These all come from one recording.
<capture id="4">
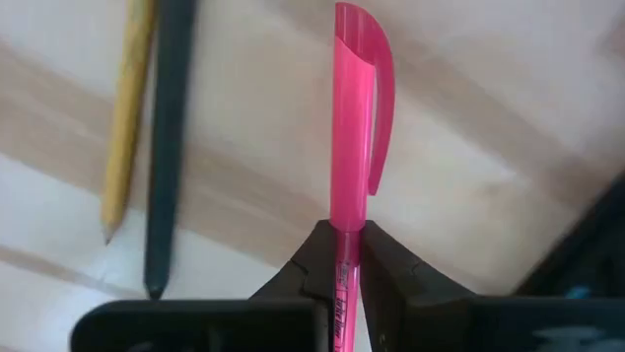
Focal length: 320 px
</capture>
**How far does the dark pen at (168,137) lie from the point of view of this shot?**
116 mm

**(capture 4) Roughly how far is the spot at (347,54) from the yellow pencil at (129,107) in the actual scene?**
80 mm

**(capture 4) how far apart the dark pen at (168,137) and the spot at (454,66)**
111 mm

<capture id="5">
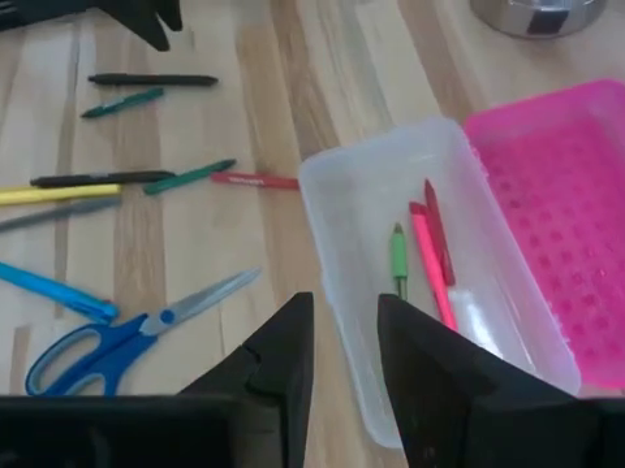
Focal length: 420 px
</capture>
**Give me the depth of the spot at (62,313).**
347 mm

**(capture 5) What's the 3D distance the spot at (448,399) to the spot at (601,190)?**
340 mm

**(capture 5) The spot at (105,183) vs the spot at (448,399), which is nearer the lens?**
The spot at (448,399)

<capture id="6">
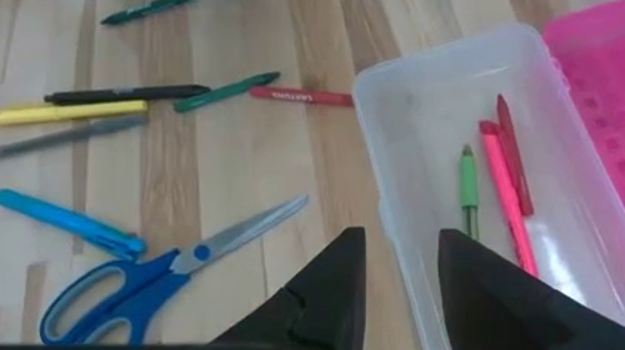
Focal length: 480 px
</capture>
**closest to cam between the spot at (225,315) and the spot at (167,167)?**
The spot at (225,315)

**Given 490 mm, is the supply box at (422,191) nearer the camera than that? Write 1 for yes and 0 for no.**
1

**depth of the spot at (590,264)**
279 mm

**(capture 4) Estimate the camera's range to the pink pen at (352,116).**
87 mm

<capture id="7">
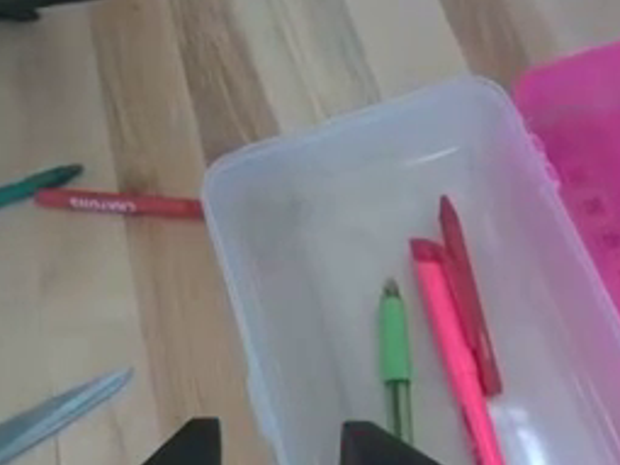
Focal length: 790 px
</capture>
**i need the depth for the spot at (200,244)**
357 mm

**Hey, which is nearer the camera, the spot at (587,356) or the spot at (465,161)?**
The spot at (587,356)

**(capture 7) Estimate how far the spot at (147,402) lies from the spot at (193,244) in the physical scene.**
76 mm

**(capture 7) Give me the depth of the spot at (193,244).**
357 mm

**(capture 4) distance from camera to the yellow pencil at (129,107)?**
112 mm

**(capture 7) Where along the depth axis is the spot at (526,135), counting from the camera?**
326 mm

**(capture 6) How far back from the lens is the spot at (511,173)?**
304 mm

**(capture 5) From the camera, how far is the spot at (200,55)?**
447 mm

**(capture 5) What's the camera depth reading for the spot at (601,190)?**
331 mm

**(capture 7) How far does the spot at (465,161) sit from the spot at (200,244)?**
122 mm

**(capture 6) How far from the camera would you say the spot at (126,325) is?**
334 mm

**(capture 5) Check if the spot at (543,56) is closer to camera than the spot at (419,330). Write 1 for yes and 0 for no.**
0

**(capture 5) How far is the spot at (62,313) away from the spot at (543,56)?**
484 mm

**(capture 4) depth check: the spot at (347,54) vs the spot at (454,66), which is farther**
The spot at (454,66)

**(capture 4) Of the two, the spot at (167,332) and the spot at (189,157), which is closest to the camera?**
The spot at (167,332)

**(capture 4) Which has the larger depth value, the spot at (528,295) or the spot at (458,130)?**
The spot at (528,295)

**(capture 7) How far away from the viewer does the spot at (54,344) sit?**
335 mm

